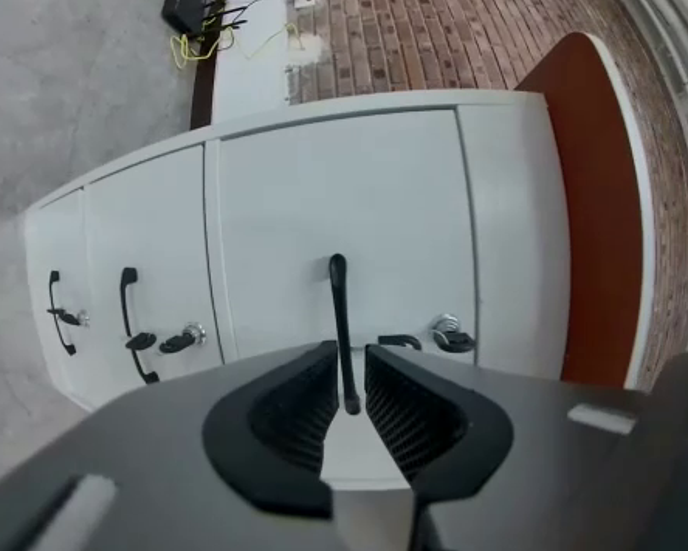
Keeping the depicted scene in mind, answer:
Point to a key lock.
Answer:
[451,338]

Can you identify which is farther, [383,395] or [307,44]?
[307,44]

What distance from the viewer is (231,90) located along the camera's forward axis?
65.3 cm

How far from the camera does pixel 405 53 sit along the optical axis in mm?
592

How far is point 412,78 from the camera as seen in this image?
0.61 metres

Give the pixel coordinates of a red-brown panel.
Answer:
(600, 209)

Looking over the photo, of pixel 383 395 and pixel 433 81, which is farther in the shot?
pixel 433 81

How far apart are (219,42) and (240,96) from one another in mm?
323

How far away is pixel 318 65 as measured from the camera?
0.63 m

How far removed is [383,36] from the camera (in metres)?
0.58

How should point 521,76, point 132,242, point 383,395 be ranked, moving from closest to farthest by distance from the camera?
point 383,395, point 132,242, point 521,76

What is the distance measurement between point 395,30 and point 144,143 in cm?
97.1

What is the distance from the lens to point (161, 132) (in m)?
0.57

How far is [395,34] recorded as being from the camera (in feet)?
1.89

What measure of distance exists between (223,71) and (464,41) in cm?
95.3

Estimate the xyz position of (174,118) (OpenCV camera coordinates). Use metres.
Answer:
(-0.614, -0.531, 0.606)

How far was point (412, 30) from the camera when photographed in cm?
56.6

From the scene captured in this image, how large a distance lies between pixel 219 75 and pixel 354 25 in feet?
1.85

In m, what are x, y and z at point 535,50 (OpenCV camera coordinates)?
(0.817, -0.909, 0.522)
